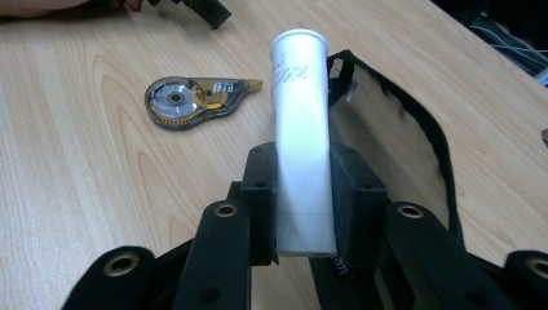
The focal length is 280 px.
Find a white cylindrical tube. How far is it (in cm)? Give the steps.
Pixel: (299, 122)
Edge pixels: (275, 144), (328, 142)
Size in pixels = √((328 - 275)² + (144 - 142)²) = 53 px
True size ≈ 2.1 cm
Distance from the camera = focal length × true size / size in pixels = 280 × 2.1 / 53 = 11.1 cm
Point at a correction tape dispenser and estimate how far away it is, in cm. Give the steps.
Pixel: (194, 101)
Edge pixels: (145, 103), (238, 103)
Size in pixels = 238 - 145 = 93 px
True size ≈ 7.4 cm
Distance from the camera = focal length × true size / size in pixels = 280 × 7.4 / 93 = 22.3 cm
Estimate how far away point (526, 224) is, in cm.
24.1
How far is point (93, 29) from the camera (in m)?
0.275
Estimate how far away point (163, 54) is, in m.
0.272
